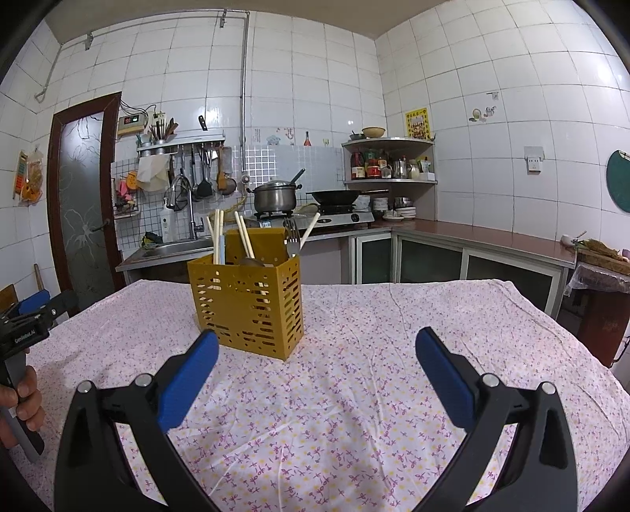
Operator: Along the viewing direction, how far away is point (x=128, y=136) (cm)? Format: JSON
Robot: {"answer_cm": 108.7}
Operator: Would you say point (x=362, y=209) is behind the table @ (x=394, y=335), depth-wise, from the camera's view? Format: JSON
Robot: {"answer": true}
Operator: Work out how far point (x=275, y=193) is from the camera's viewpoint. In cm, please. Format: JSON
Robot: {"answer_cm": 127.2}
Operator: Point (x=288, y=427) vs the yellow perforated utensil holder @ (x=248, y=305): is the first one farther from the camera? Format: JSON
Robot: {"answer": false}
